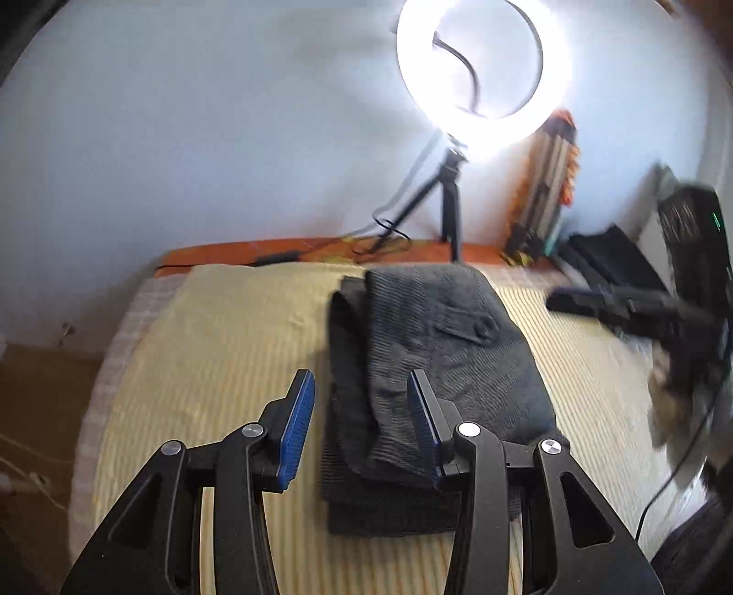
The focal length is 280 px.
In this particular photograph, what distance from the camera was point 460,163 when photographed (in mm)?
327

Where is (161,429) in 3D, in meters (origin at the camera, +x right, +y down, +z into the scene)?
(-0.171, 0.107, 0.176)

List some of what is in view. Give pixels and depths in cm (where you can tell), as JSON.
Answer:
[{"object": "floor", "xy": [41, 412]}, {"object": "grey checked pants", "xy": [435, 357]}, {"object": "small black tripod", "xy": [451, 201], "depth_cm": 33.8}, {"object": "yellow striped bedspread", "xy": [220, 366], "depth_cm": 23.6}]

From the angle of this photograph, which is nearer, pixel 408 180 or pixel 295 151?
pixel 295 151

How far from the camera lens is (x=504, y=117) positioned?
0.280 meters

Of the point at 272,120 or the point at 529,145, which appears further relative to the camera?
the point at 529,145

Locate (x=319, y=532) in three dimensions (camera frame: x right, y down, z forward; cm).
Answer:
(-2.9, 15.9, 14.4)

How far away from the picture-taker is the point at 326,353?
266mm

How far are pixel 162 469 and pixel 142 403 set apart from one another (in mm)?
206

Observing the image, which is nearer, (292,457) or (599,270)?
(292,457)

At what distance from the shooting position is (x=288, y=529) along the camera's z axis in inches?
5.62

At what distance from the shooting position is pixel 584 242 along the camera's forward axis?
439 millimetres

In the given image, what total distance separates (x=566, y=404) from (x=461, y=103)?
373 millimetres

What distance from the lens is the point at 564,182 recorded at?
0.361 m

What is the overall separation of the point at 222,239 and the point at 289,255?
13.9cm

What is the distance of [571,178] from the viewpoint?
35.5 centimetres

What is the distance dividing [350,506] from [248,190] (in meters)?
0.407

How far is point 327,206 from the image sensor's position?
415mm
